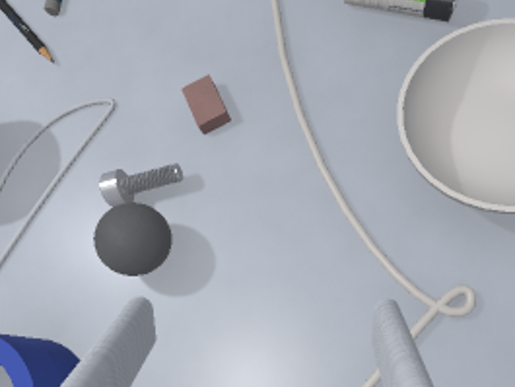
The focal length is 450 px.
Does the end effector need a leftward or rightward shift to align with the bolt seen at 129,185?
left
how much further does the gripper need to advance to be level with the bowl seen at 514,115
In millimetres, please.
roughly 162 mm
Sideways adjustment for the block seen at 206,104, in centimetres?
left by 5.1 cm
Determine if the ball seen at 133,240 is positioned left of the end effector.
yes
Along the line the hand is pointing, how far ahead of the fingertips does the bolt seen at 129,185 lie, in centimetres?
roughly 16.7 cm
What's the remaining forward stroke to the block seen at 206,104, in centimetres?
roughly 19.7 cm
